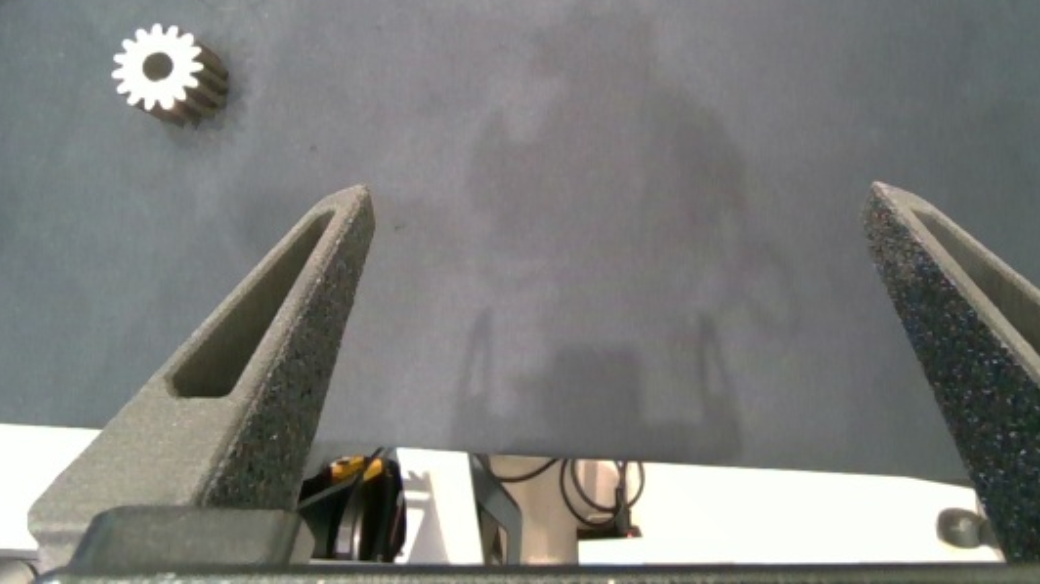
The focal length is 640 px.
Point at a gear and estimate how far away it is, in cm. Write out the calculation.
Pixel: (171, 75)
Edges: (154, 113), (190, 35)
Size in pixels = √((190 - 154)² + (113 - 35)²) = 86 px
Actual size ≈ 4.0 cm
Distance = focal length · actual size / size in pixels = 640 · 4.0 / 86 = 29.8 cm
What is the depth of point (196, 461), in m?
0.07
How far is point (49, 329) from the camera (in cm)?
30.3
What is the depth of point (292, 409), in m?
0.09
